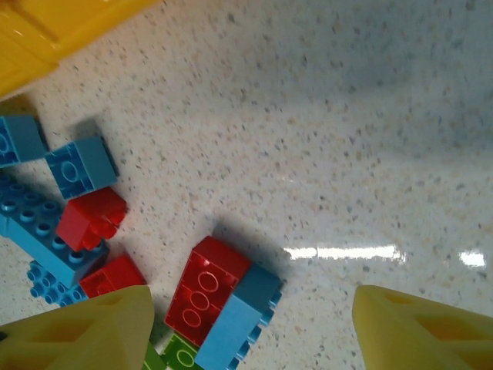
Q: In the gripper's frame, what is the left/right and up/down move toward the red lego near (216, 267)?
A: To center the red lego near (216, 267) on the tool axis, the gripper moves 1.9 cm to the left and 4.4 cm down.
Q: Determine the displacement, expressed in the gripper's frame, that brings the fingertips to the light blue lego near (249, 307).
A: You'd move 0.1 cm to the left, 5.2 cm down and 4.4 cm forward.
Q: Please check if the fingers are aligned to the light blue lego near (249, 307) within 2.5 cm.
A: No.
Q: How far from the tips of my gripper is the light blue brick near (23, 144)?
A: It measures 19.8 cm.
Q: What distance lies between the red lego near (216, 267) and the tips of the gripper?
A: Around 8.2 cm, I'd say.
